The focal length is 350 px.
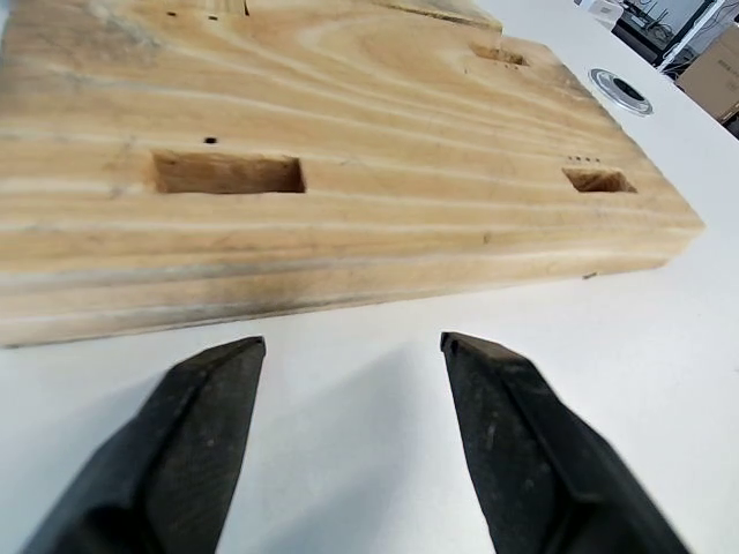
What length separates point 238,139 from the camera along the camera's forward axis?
0.10 m

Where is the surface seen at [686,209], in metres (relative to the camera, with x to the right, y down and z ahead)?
(0.163, -0.048, 0.176)

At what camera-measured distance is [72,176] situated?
3.33 inches

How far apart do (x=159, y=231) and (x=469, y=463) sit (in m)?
0.09

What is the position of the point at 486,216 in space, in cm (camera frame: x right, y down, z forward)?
(4.3, -3.1, 12.5)

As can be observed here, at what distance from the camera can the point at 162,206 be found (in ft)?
0.29

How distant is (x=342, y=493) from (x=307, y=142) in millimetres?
108

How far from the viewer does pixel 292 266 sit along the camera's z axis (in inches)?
3.88

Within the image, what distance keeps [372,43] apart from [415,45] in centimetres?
2.6

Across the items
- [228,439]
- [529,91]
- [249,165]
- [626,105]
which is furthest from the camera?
[626,105]

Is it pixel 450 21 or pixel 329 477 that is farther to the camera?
pixel 450 21

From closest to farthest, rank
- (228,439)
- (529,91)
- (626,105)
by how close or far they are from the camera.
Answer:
(228,439)
(529,91)
(626,105)

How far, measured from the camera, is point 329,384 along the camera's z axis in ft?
0.37

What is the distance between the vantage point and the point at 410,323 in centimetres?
13.4

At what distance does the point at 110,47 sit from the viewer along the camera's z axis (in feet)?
0.36

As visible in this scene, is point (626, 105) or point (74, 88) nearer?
point (74, 88)

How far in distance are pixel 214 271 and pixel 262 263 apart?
1.2 cm

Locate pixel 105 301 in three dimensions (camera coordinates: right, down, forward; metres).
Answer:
(-0.066, -0.001, 0.089)

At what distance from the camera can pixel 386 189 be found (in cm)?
11.5

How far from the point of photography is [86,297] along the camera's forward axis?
86 mm

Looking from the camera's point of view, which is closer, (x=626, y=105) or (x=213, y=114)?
(x=213, y=114)

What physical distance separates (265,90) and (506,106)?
0.12 m
